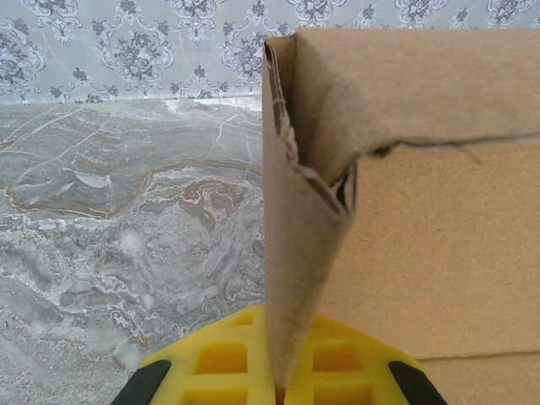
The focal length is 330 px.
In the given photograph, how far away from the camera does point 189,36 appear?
1.042 ft

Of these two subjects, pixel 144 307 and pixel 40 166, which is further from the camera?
pixel 40 166

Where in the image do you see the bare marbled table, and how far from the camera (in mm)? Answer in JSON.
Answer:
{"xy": [126, 211], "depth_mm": 252}

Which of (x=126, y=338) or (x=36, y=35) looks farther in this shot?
(x=36, y=35)

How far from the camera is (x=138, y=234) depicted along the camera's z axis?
0.792ft

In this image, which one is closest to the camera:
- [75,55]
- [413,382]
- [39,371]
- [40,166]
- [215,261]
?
[413,382]

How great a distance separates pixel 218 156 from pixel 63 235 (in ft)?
0.446

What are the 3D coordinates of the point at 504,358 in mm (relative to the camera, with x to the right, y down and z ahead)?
(126, 85, 179)

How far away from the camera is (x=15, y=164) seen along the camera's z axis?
26.5cm

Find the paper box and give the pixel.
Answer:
(439, 253)

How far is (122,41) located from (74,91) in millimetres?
77

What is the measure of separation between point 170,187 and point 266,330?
217mm

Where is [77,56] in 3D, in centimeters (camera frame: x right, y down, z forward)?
(-18.5, -13.7, 30.8)

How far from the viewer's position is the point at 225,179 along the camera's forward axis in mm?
283

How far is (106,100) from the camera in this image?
0.350 meters

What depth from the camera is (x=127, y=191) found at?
26.3 cm

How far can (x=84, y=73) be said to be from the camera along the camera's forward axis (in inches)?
12.70

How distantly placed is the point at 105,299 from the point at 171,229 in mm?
64

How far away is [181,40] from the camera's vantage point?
1.047ft
